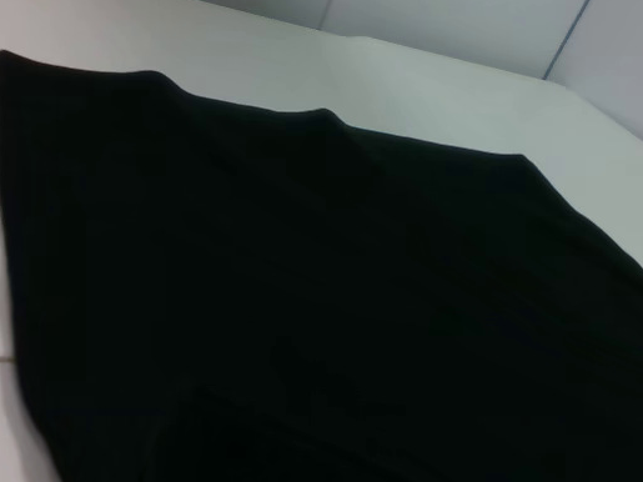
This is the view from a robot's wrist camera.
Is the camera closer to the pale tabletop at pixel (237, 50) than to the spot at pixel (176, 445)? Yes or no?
no
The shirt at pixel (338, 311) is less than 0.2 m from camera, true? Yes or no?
no
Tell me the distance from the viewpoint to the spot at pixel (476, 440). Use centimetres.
38.5 cm
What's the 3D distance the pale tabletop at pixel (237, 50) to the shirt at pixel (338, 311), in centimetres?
40.8 cm
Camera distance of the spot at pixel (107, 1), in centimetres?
73.4 cm
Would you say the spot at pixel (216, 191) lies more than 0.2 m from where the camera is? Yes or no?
yes
